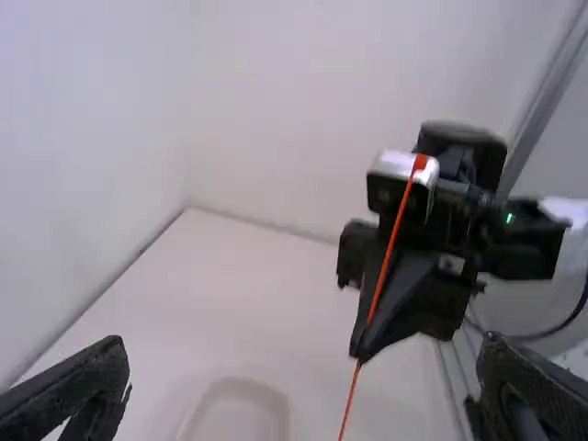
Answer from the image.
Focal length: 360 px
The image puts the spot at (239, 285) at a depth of 79 cm.
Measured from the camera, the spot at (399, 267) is 24 cm away.
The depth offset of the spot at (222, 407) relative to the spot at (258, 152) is -42 cm.
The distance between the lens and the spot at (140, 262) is 78 cm.
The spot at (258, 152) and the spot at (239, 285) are 36 cm apart.
